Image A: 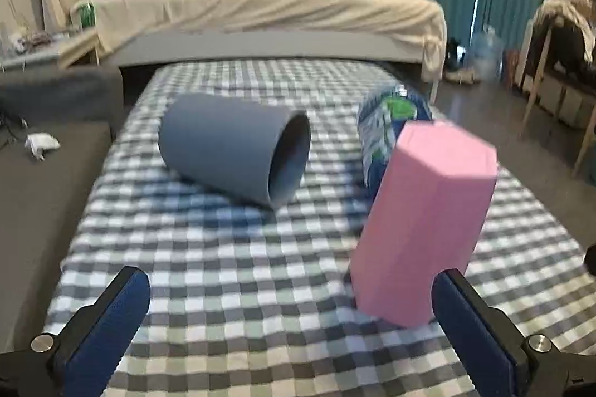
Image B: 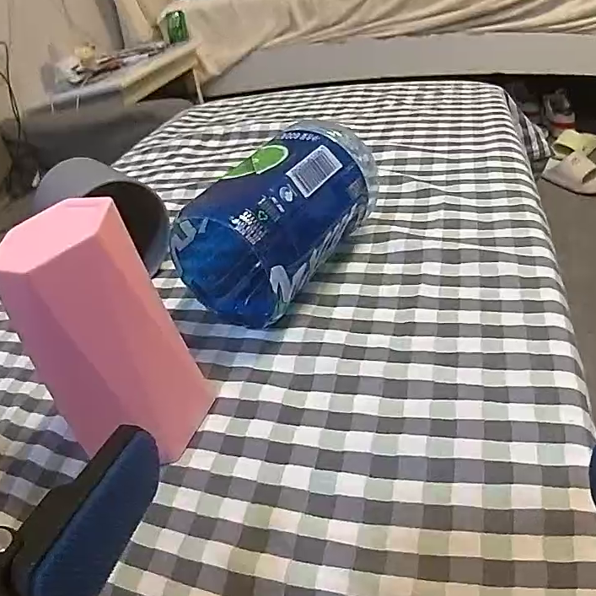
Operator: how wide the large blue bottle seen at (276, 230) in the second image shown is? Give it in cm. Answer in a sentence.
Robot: Edge to edge, the large blue bottle seen at (276, 230) in the second image shown spans 6.5 cm.
